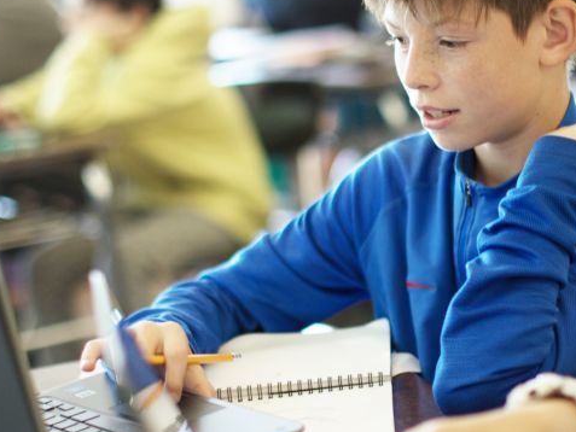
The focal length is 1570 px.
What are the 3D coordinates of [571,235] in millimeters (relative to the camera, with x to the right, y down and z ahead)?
(234, 17, 1280)

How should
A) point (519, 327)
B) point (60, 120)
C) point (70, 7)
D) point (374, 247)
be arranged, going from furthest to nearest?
point (70, 7) → point (60, 120) → point (374, 247) → point (519, 327)

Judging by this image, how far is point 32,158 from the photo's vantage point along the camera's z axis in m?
3.28

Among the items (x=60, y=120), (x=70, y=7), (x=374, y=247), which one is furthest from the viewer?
(x=70, y=7)

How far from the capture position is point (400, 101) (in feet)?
14.9

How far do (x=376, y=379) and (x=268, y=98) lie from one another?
11.6ft

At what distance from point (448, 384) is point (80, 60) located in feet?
8.60

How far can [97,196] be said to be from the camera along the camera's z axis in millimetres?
3398

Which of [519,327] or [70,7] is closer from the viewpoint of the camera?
[519,327]

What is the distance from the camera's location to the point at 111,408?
1.22 metres

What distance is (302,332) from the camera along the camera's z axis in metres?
1.52

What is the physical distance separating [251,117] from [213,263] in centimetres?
127

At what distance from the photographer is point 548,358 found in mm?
1251

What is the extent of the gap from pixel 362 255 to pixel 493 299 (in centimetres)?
32

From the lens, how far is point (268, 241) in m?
1.59

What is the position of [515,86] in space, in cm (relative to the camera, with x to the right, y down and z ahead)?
(21, -12, 145)

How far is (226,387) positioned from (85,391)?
11 cm

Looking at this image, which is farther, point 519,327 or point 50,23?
point 50,23

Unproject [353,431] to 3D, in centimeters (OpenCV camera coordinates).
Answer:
(5, 16, 116)

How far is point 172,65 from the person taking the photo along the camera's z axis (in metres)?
3.68

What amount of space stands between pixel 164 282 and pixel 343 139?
4.68 ft

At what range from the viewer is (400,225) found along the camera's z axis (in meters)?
1.55

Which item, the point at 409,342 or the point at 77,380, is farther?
the point at 409,342
